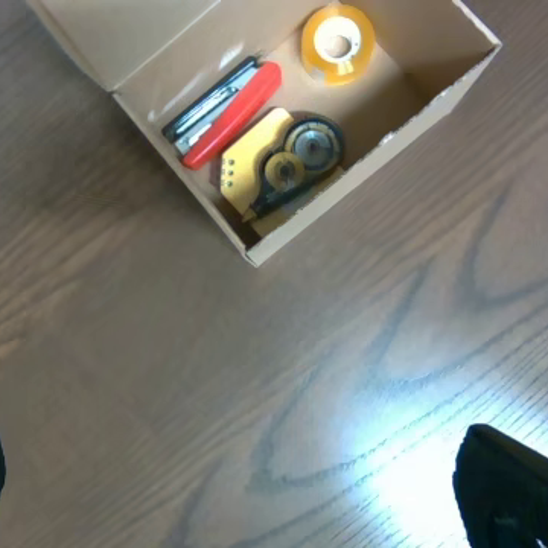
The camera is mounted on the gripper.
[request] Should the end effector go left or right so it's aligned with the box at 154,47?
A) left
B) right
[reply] A
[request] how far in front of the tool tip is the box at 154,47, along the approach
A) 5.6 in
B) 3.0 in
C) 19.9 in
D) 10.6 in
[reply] D
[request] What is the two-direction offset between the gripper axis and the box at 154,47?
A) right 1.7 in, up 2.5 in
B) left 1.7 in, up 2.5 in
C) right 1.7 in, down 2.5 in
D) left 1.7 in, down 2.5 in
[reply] B
